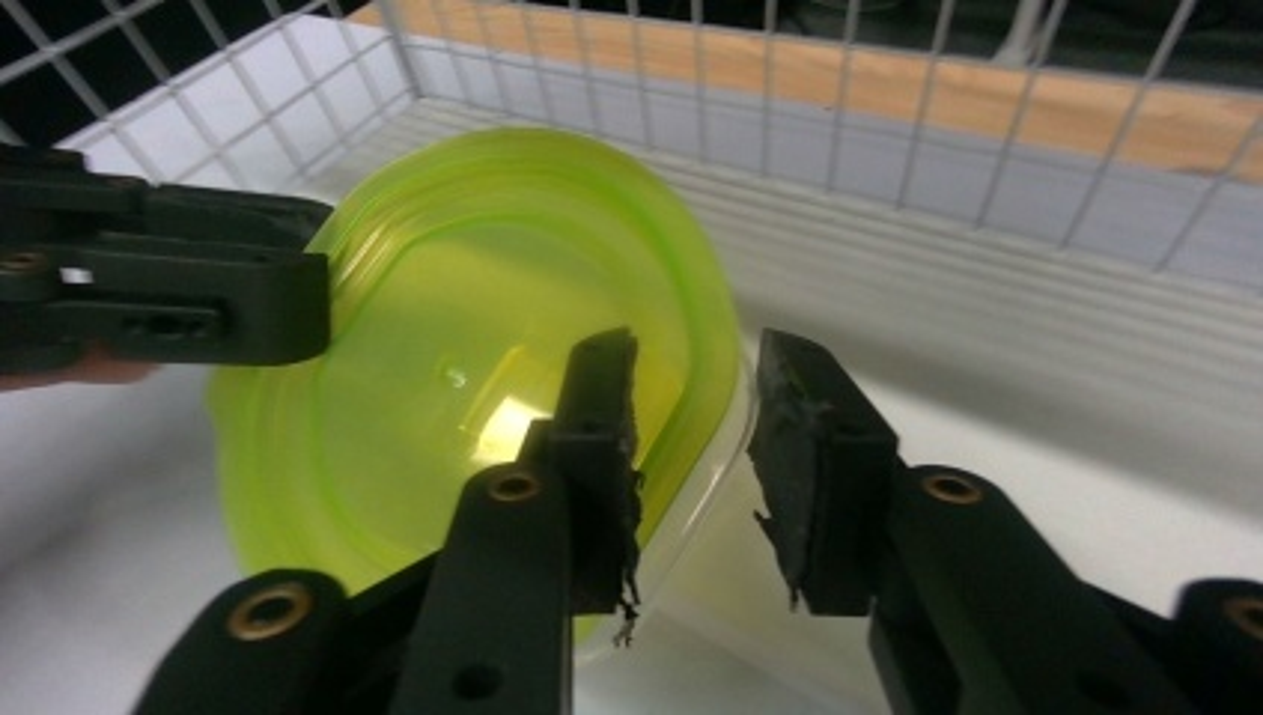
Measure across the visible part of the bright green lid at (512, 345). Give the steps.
Real span ≈ 11.1 cm
Edges: (208, 398), (731, 307)
Apparent span = √((731 − 208)² + (398 − 307)²) = 531 px
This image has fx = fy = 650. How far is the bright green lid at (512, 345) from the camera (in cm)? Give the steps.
Distance = focal length × real span ÷ apparent span = 650 × 11.1 ÷ 531 = 13.6 cm
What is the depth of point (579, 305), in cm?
13.7
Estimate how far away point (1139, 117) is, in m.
0.277
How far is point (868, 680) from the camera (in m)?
0.136
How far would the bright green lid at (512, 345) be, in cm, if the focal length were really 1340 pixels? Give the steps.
Distance = focal length × real span ÷ apparent span = 1340 × 11.1 ÷ 531 = 28.0 cm
